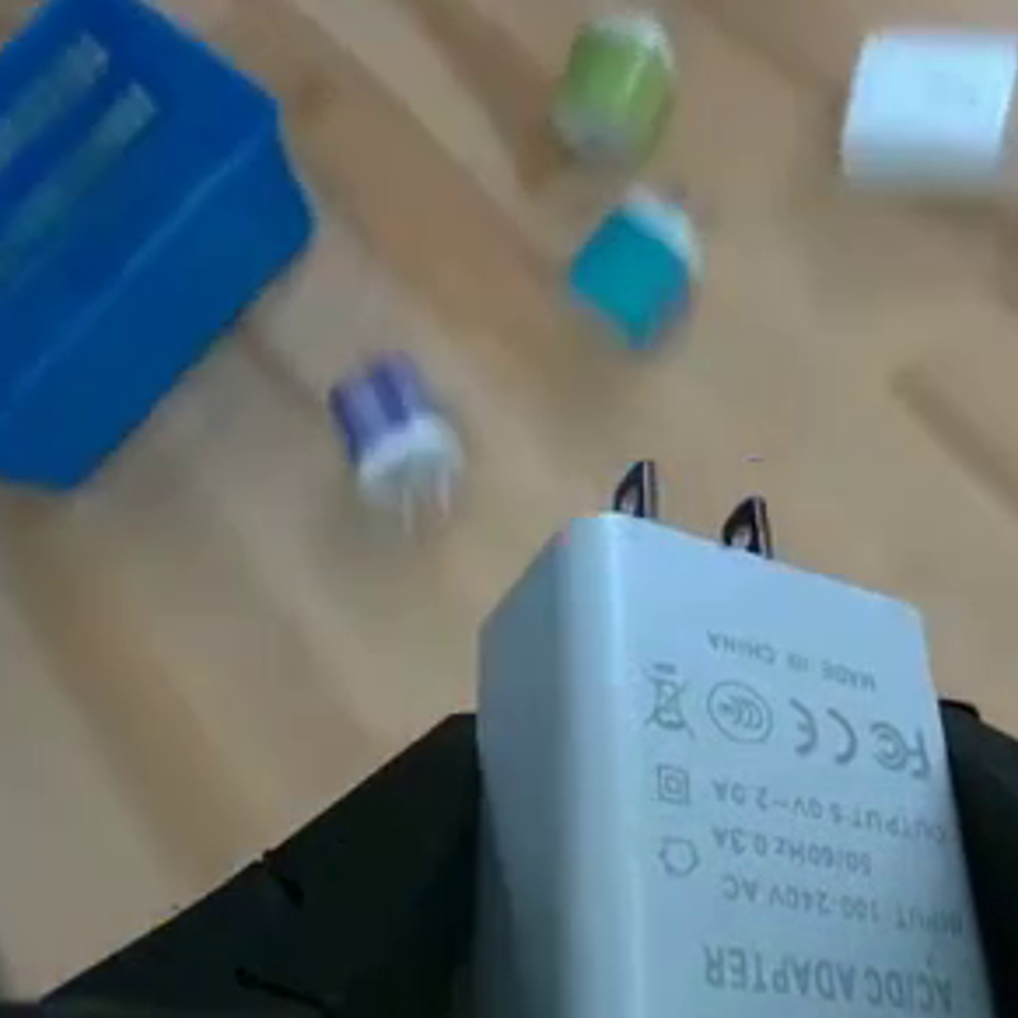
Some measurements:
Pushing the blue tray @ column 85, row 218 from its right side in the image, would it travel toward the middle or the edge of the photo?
the edge
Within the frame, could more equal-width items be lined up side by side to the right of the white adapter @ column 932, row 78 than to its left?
no
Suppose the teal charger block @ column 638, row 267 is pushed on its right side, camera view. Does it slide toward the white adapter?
no
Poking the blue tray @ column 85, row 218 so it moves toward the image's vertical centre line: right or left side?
left
